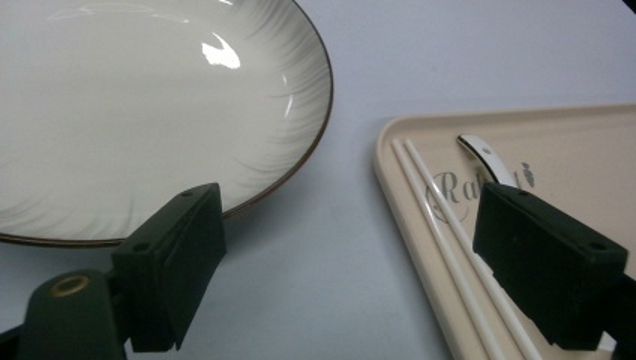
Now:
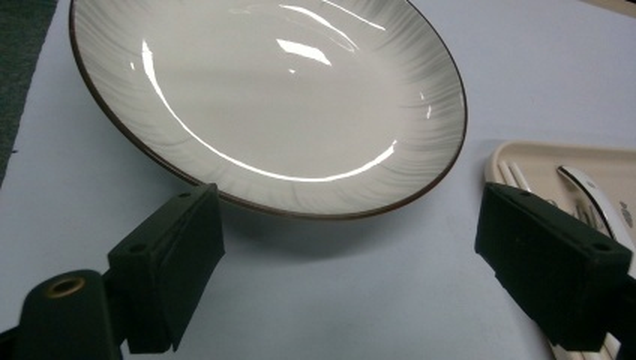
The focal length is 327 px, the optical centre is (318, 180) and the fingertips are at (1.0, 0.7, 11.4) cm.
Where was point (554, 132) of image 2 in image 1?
[455, 101]
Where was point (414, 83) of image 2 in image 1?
[288, 69]
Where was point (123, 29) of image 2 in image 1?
out of view
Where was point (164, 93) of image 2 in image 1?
out of view
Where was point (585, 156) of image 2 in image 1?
[485, 122]
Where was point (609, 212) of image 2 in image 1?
[504, 175]
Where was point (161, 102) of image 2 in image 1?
out of view
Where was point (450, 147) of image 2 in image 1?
[311, 136]
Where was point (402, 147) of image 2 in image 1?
[269, 142]
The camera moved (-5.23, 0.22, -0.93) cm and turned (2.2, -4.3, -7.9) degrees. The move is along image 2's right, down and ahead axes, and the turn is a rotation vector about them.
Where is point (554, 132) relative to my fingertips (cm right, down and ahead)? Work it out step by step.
Match in image 1: (455, 101)
Lens distortion: small
Corrected for the turn = (455, 101) rotated by (-2.2, 4.3, 7.9) degrees = (493, 133)
Shift in x = 493 - 554 = -61 px
Pixels from centre = 493 - 318 = 175 px
Depth = (focal length × move right - pixels from centre × move ahead) / shift = (327 × (-5.23) - 175 × (-0.93)) / (-61) = (-1710.21 - (-162.75)) / (-61) = -1547.46 / (-61) = 25.4 cm
Right of the camera ≈ 18.6 cm
Down from the camera ≈ -3.7 cm
From the fingertips = (right, down, depth) - fingertips = (18.6, -3.7, 25.4) - (1.0, 0.7, 11.4) = (17.6, -4.4, 14.0) cm
Between the fingers? no
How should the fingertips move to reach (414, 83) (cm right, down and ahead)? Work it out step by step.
Match in image 1: (288, 69)
Lens distortion: small
Corrected for the turn = (288, 69) rotated by (-2.2, 4.3, 7.9) degrees = (327, 82)
Shift in x = 327 - 414 = -87 px
Pixels from centre = 327 - 318 = 9 px
Depth = (focal length × move right - pixels from centre × move ahead) / shift = (327 × (-5.23) - 9 × (-0.93)) / (-87) = (-1710.21 - (-8.37)) / (-87) = -1701.84 / (-87) = 19.6 cm
Right of the camera = (x - centre x) × depth / focal length = (414 - 318) × 19.6 / 327 = 5.8 cm
Down from the camera = (y - centre y) × depth / focal length = (83 - 180) × 19.6 / 327 = -5.8 cm
From the fingertips = (right, down, depth) - fingertips = (5.8, -5.8, 19.6) - (1.0, 0.7, 11.4) = (4.8, -6.5, 8.2) cm
Between the fingers? no
